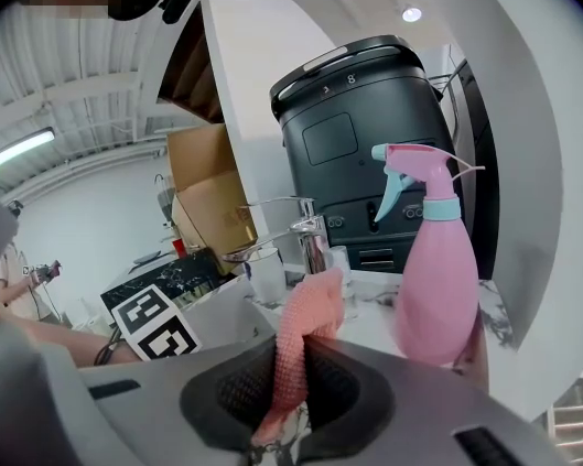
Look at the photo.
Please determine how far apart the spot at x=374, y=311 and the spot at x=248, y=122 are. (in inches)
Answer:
Approx. 33.3 inches
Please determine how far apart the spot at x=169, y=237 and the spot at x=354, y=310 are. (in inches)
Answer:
Approx. 49.3 inches
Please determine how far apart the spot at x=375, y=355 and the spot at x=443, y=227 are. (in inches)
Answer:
Approx. 4.3 inches
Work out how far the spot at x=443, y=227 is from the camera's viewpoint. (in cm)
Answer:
Approx. 10.5 centimetres
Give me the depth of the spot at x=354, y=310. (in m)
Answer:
Approx. 0.212 metres
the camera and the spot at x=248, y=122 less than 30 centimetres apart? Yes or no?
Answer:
No
